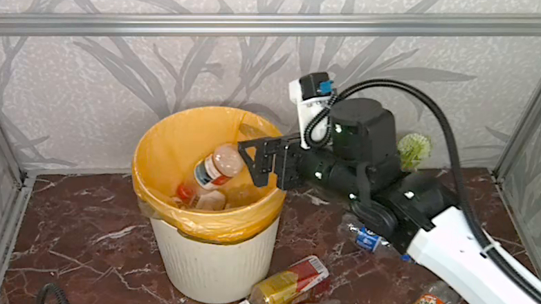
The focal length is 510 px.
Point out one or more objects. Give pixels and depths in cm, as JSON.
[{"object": "white ribbed trash bin", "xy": [202, 271], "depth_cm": 90.3}]
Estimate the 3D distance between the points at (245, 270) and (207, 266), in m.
0.079
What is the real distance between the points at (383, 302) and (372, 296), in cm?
2.4
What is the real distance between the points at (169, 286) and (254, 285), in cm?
17.9
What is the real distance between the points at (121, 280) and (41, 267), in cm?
17.1
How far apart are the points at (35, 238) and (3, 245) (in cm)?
7.9
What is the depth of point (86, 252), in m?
1.087
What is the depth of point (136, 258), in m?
1.074
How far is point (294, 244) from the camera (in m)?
1.099
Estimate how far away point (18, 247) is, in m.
1.100
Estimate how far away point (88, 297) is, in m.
1.017
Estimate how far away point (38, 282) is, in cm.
104.1
